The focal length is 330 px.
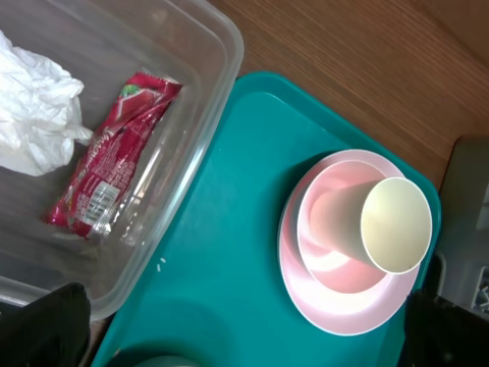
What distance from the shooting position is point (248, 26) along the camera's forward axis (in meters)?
0.315

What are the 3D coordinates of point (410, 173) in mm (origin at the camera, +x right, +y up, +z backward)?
(191, 11, -377)

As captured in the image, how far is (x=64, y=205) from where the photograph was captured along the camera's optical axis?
0.234 meters

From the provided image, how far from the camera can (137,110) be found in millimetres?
254

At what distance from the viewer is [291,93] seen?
0.317 meters

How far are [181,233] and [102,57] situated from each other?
6.09 inches

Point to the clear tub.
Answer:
(226, 46)

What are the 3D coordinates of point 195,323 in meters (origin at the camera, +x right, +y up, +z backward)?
(-0.043, -0.122, -0.287)

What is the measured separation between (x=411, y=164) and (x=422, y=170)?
21mm

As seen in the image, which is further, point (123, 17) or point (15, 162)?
point (123, 17)

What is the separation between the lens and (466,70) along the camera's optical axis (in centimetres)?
44.2

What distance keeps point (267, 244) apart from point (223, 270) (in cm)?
4.9

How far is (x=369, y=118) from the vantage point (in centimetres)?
37.3

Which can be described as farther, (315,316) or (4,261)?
(315,316)

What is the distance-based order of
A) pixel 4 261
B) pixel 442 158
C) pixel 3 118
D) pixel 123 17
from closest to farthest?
1. pixel 3 118
2. pixel 4 261
3. pixel 123 17
4. pixel 442 158

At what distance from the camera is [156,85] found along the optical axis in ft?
0.862

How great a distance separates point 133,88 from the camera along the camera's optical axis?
0.844 feet

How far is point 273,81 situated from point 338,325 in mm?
246
